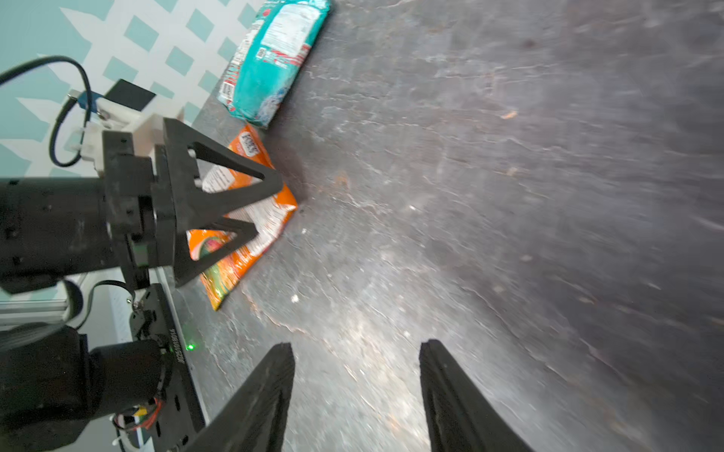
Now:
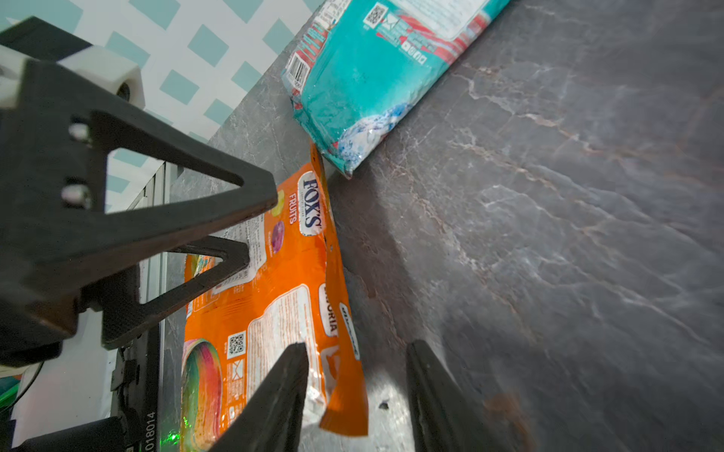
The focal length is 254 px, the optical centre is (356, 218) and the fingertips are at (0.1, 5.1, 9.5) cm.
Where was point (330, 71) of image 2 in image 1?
[245, 84]
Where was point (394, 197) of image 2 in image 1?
[289, 130]
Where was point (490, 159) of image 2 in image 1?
[321, 99]
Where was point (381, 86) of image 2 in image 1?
[271, 83]
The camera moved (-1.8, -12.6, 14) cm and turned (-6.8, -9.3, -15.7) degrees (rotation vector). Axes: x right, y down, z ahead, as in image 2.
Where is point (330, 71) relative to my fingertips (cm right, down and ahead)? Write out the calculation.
Same point in image 1: (245, 84)
Lens distortion: small, but non-square pixels can throw off triangulation
Estimated depth ≈ 16.1 cm
Right of the camera ≈ -1.6 cm
Down from the camera ≈ -8.7 cm
Offset = (right, down, depth) − fingertips = (-1.6, -8.7, 16.1) − (0.1, 5.1, 9.5) = (-1.7, -13.8, 6.6) cm
Between the fingers? no
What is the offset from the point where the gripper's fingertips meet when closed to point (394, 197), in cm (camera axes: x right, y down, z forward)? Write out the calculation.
Same point in image 1: (289, 130)
Lens distortion: small, but non-square pixels can throw off triangulation
Estimated depth ≈ 14.1 cm
Right of the camera = (x − centre x) × depth ÷ focal length = (394 − 356) × 14.1 ÷ 254 = 2.1 cm
Down from the camera = (y − centre y) × depth ÷ focal length = (197 − 218) × 14.1 ÷ 254 = -1.2 cm
Offset = (right, down, depth) − fingertips = (2.1, -1.2, 14.1) − (0.1, 5.1, 9.5) = (2.0, -6.3, 4.6) cm
Between the fingers? no
